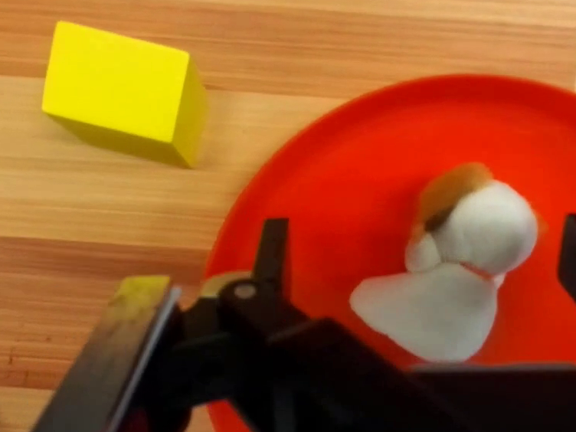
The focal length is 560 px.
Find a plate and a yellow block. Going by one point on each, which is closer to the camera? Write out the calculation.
Plate: pixel (343, 179), depth ≈ 21.0 cm
Yellow block: pixel (125, 93), depth ≈ 17.2 cm
Compare the depths: 17.2 < 21.0
Closer to the camera: yellow block
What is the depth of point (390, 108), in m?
0.203
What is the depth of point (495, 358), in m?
0.219
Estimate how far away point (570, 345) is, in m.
0.217
